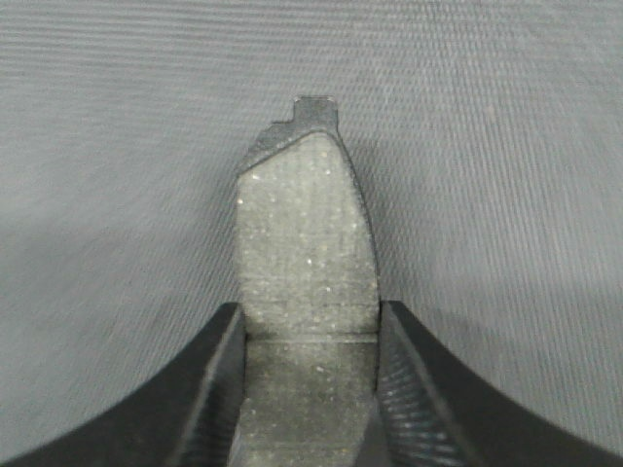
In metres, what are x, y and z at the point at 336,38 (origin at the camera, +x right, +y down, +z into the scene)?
(0.007, -0.050, 0.135)

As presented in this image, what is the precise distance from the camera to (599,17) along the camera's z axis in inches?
5.17

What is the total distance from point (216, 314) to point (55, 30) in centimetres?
9.8

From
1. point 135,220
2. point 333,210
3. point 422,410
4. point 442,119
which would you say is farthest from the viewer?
point 135,220

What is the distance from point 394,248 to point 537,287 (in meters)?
0.04

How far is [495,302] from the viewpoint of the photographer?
5.47 inches

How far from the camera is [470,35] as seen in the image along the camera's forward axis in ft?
0.43

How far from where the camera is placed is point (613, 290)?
0.13 meters

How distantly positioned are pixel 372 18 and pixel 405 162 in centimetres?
4.1

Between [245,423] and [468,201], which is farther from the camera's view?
[468,201]

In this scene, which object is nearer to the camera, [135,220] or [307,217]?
[307,217]

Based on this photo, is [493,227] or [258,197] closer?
[258,197]

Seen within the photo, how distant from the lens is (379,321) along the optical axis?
4.47 inches

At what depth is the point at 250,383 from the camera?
11.5 centimetres

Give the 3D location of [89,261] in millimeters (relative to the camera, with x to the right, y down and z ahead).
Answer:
(-75, 15, 165)

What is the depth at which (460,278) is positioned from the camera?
0.14m

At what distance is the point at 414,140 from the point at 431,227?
2.5cm

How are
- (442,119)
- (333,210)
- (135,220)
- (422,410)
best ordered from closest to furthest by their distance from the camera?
1. (422,410)
2. (333,210)
3. (442,119)
4. (135,220)

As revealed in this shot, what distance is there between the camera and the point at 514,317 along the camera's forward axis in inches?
5.46

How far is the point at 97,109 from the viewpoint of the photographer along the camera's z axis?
0.14 meters

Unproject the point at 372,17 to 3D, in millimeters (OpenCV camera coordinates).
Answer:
(17, -56, 134)

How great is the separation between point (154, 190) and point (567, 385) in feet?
0.44

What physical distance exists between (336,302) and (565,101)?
3.33 inches
